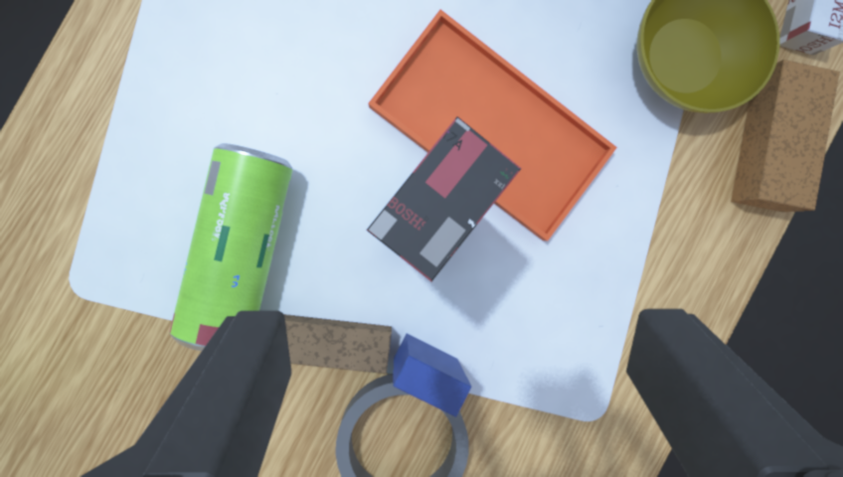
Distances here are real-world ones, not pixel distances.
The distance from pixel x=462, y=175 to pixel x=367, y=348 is 18 cm.
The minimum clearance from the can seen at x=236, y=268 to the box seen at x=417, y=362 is 10 cm.
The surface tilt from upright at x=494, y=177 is 90°.
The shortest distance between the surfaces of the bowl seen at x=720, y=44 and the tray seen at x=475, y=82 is 4 cm.
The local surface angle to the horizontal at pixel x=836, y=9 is 0°.
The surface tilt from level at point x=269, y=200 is 53°.
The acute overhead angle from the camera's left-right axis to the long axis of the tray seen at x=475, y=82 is 37°.
